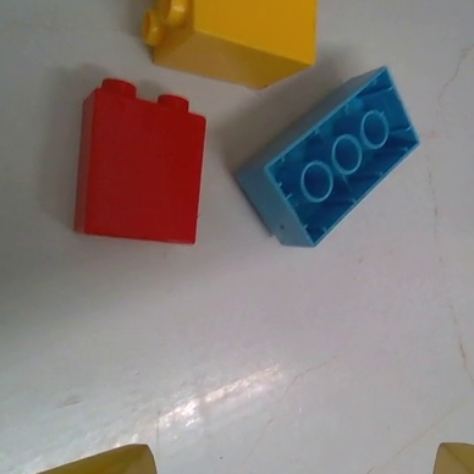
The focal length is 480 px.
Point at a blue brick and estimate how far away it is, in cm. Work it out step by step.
Location: (328, 156)
Opposite edges: (260, 219), (402, 106)
Size in the image = sqrt((402 - 260)^2 + (219 - 106)^2) = 181 px
True size ≈ 6.6 cm
Depth = focal length * true size / size in the image = 480 * 6.6 / 181 = 17.5 cm
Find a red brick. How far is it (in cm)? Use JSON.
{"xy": [138, 166], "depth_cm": 13.1}
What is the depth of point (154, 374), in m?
0.156
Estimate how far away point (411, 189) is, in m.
0.213
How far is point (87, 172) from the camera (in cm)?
12.5
